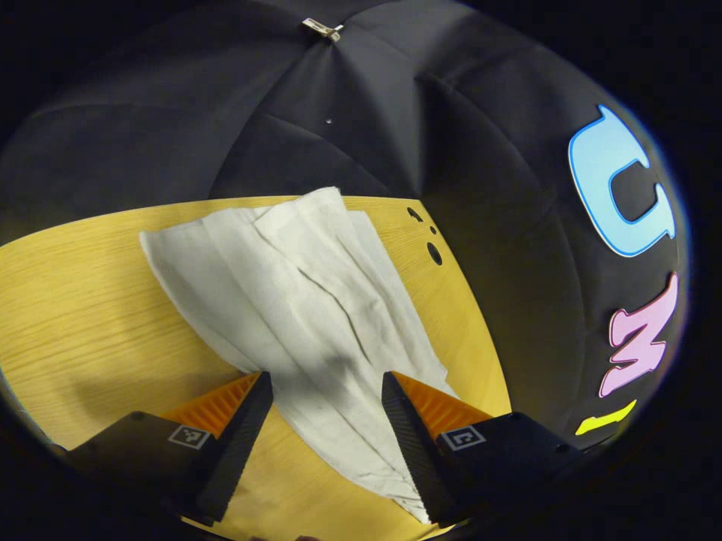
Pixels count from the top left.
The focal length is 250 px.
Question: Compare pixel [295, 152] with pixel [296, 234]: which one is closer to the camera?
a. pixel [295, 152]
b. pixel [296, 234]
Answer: b

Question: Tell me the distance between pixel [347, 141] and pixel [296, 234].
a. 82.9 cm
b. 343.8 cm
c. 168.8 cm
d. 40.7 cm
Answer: d

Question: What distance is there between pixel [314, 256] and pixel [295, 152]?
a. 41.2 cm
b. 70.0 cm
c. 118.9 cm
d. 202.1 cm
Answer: a

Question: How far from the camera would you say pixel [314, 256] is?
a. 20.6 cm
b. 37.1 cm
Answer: a

